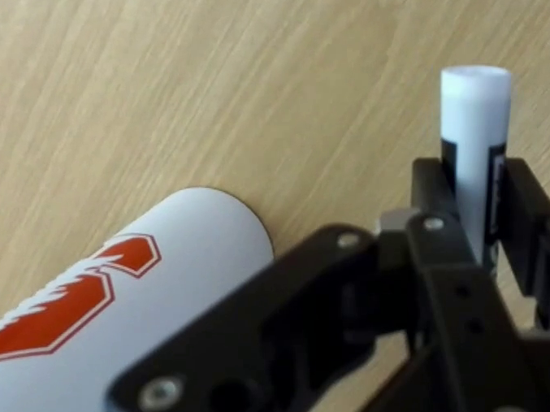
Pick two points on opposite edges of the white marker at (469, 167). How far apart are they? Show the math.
Physical size ≈ 1.5 cm
Endpoints: (444, 167), (502, 169)
Size in the image = √((502 - 444)² + (169 - 167)²) = 58 px
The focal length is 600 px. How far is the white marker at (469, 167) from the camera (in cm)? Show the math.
Distance = focal length × physical size / size in the image = 600 × 1.5 / 58 = 15.5 cm
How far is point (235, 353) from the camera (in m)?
0.09
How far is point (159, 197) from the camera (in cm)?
41.2
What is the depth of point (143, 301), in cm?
28.4
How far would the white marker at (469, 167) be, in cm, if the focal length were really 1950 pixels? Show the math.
Distance = focal length × physical size / size in the image = 1950 × 1.5 / 58 = 50.4 cm
